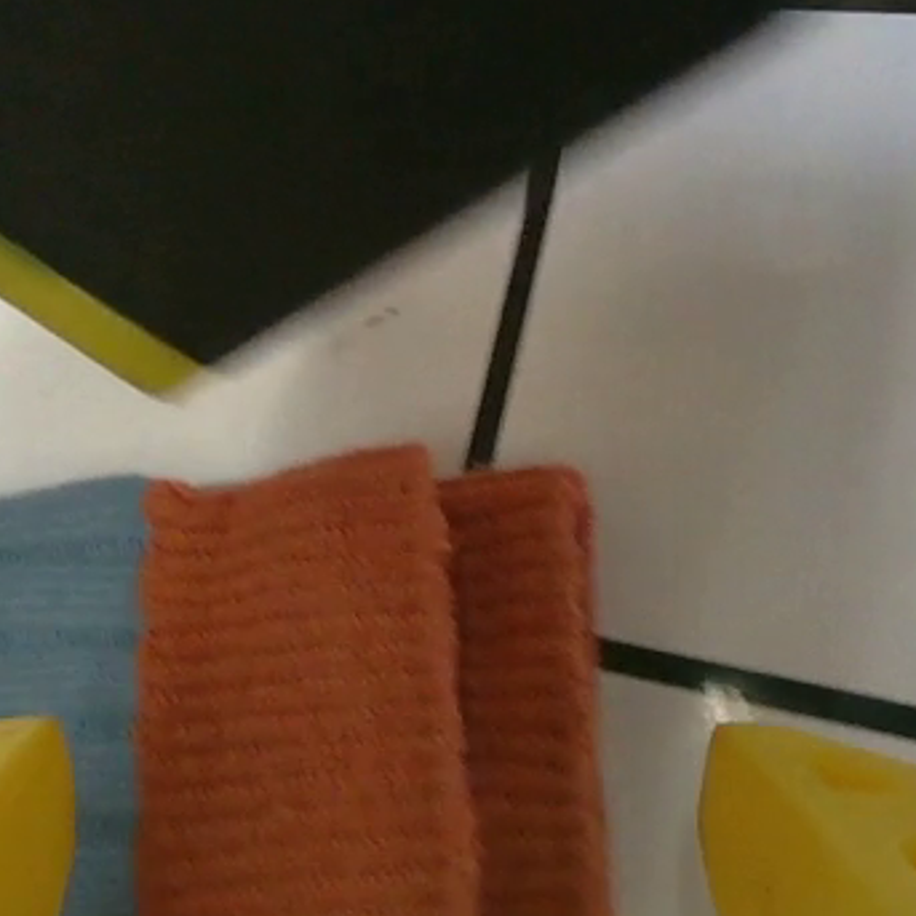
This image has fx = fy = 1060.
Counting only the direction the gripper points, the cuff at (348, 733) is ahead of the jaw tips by 0.8 inches.
